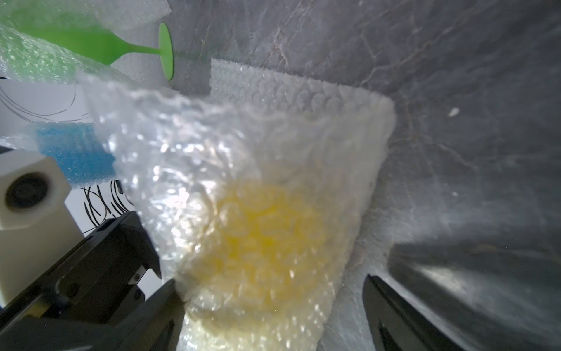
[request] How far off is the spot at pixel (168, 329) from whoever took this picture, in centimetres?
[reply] Close to 8.1 centimetres.
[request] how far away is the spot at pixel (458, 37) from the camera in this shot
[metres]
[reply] About 0.065 metres.
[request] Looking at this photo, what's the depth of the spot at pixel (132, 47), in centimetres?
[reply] That's 28.8 centimetres.
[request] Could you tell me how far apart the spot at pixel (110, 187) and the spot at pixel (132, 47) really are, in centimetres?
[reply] I get 44.2 centimetres.
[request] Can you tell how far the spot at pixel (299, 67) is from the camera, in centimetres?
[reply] I'd estimate 11.8 centimetres.
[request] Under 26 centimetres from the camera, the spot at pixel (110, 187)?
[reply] Nope
